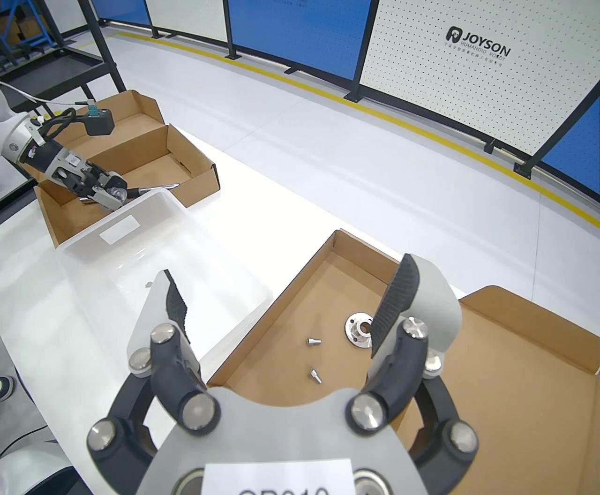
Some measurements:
<question>At what distance from the camera does point (352,51) appear, in cm?</question>
<answer>139.4</answer>
<question>I want to know how far the white label at (280,478) is from the camera. Measure in cm.</question>
<answer>4.4</answer>
<question>Compared to the grey plate at (280,435), how much farther from the lens is point (331,147), in cm?</question>
<answer>125.0</answer>
<question>camera-to-point (300,151) minus camera-to-point (253,178), in cm?</question>
<answer>75.1</answer>
<question>I need to know which is nearer the camera, point (336,301) or point (175,349).</question>
<answer>point (175,349)</answer>
<question>Could you estimate how far point (338,127) is from the camera, in cm?</question>
<answer>139.7</answer>
<question>What's the distance between the grey plate at (280,435) and the white label at (280,478), in cm?</question>
<answer>0.8</answer>
